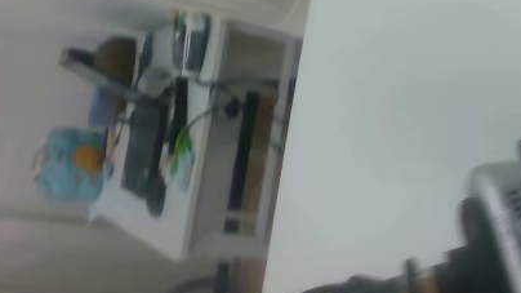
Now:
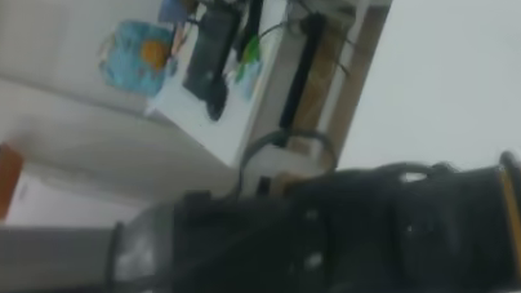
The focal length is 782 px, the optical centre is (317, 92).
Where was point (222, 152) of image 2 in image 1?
[168, 248]
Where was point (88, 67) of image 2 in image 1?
[24, 183]
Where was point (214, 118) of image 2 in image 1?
[156, 213]
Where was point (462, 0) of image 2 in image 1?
[353, 72]
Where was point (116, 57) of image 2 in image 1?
[50, 168]
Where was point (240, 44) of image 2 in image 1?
[171, 137]
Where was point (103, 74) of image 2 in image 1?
[40, 187]
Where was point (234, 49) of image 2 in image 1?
[166, 143]
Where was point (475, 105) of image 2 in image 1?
[377, 168]
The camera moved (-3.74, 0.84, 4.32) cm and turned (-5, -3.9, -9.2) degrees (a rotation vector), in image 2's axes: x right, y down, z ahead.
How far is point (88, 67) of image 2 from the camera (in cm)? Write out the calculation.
In image 1: (24, 183)
Lens distortion: small
With the camera's turn undone = (24, 183) rotated by (5, 3.9, 9.2) degrees = (79, 71)
Shift in x = 79 - 88 = -9 px, too small to triangulate
Depth ≈ 274.4 cm
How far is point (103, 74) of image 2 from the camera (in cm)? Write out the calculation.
In image 1: (40, 187)
Lens distortion: small
With the camera's turn undone = (40, 187) rotated by (5, 3.9, 9.2) degrees = (94, 77)
Shift in x = 94 - 103 = -9 px, too small to triangulate
Depth ≈ 266.9 cm
